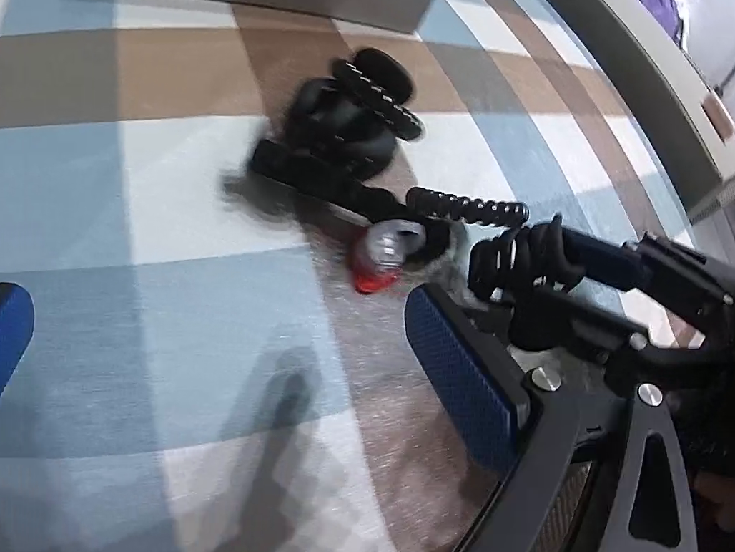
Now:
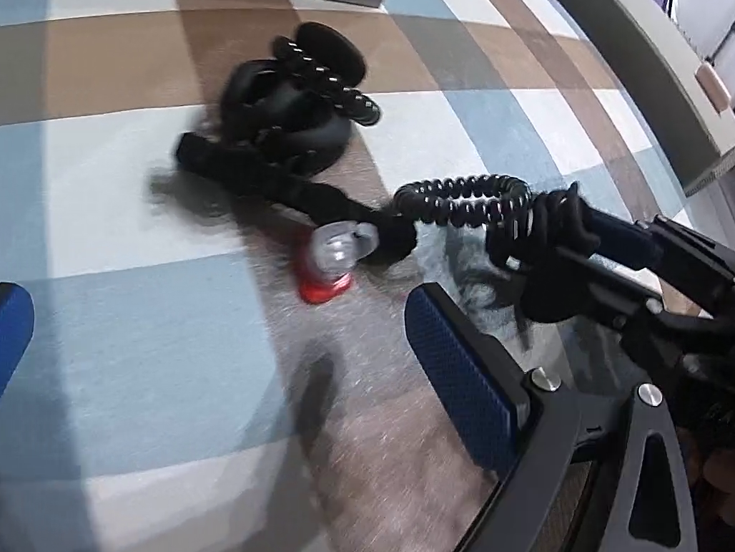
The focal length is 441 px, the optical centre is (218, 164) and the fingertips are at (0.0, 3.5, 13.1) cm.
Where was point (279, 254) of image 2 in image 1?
[336, 250]
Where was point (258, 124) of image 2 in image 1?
[321, 134]
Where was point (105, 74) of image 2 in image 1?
[175, 82]
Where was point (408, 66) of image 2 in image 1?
[440, 89]
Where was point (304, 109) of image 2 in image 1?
[362, 124]
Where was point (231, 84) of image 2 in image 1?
[298, 98]
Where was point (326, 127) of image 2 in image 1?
[378, 140]
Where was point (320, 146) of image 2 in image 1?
[375, 156]
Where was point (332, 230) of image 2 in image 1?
[384, 227]
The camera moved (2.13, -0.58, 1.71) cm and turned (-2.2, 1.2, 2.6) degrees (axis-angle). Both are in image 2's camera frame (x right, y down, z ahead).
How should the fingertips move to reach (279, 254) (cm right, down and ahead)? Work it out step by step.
In image 1: (336, 250)
Lens distortion: too large to triangulate
Depth: about 14.4 cm
Right of the camera = (x - centre x) * depth / focal length = (279 - 218) * 14.4 / 441 = 2.0 cm
Down from the camera = (y - centre y) * depth / focal length = (254 - 164) * 14.4 / 441 = 2.9 cm
Offset = (right, down, depth) - fingertips = (2.0, 2.9, 14.4) - (0.0, 3.5, 13.1) = (2.0, -0.6, 1.3) cm
Between the fingers? maybe
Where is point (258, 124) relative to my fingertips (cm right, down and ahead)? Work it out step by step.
In image 1: (321, 134)
Lens distortion: small
With the camera's turn undone = (321, 134) rotated by (2.2, -1.2, -2.6) degrees = (310, 113)
Parallax in x = 310 - 258 = 52 px
Pixels from centre = 310 - 218 = 92 px
Depth = (focal length * move right - pixels from centre * move ahead) / parallax = (441 * 2.13 - 92 * 1.71) / 52 = (939.33 - 157.32) / 52 = 782.01 / 52 = 15.0 cm
Right of the camera = (x - centre x) * depth / focal length = (258 - 218) * 15.0 / 441 = 1.4 cm
Down from the camera = (y - centre y) * depth / focal length = (124 - 164) * 15.0 / 441 = -1.4 cm
Offset = (right, down, depth) - fingertips = (1.4, -1.4, 15.0) - (0.0, 3.5, 13.1) = (1.4, -4.9, 1.9) cm
Between the fingers? no
